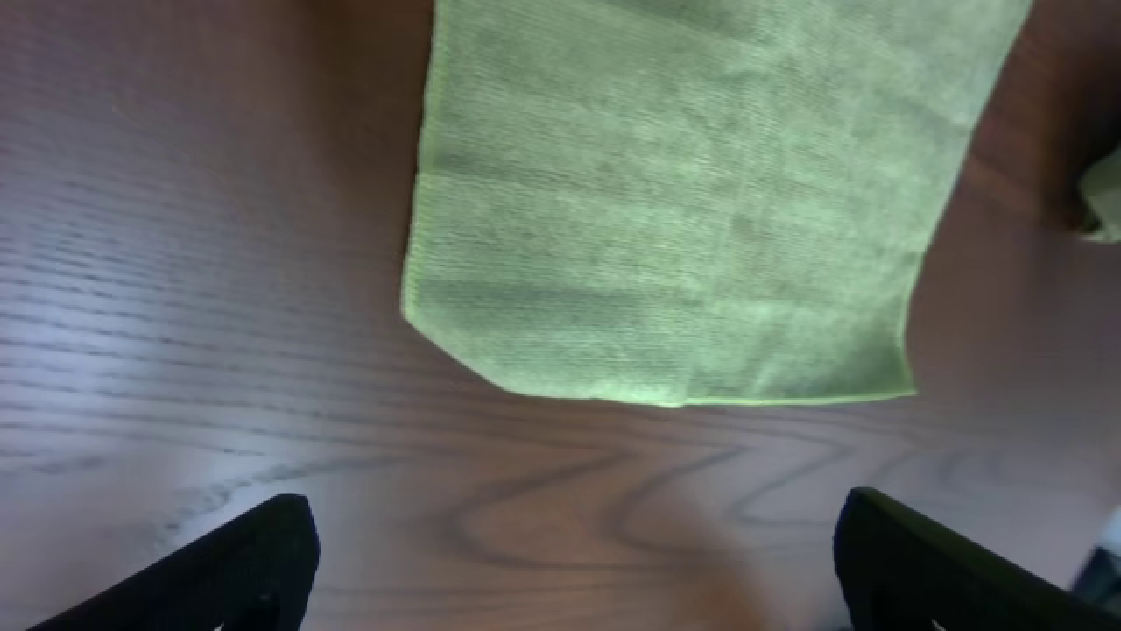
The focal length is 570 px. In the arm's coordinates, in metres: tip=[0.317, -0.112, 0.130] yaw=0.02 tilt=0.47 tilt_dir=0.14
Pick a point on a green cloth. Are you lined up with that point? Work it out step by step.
Green cloth: pixel (690, 151)
Going straight down, the gripper lands at: (397, 282)
Gap right in the image ≈ 0.129 m
Gap up in the image ≈ 0.038 m
Image right, in the arm's axes = (cos(yaw), sin(yaw)) = (cos(0.02), sin(0.02)) = (1.000, 0.020)
Image up, in the arm's axes = (-sin(yaw), cos(yaw)) = (-0.020, 1.000)
Move = gap right * image right + gap up * image up = 0.129 * (1.000, 0.020) + 0.038 * (-0.020, 1.000) = (0.128, 0.041) m
Goal = tip + move = (0.317, -0.112) + (0.128, 0.041) = (0.445, -0.071) m
Length of the move = sqrt(0.128^2 + 0.041^2) = 0.134 m
Lined up (within 0.02 m)? 0.134 >= 0.02, so no
